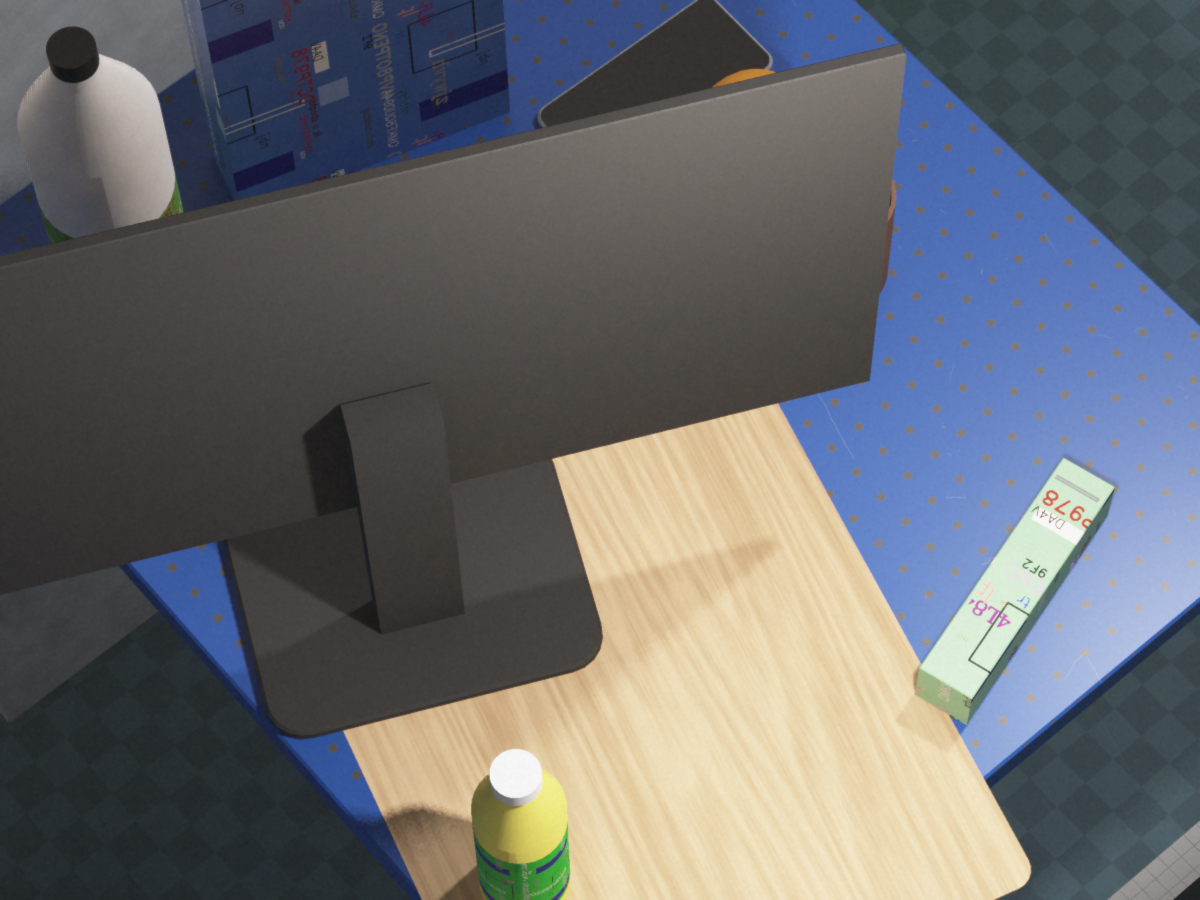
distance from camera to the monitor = 2.13 meters
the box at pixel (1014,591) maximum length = 0.18 meters
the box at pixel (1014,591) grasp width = 0.04 meters
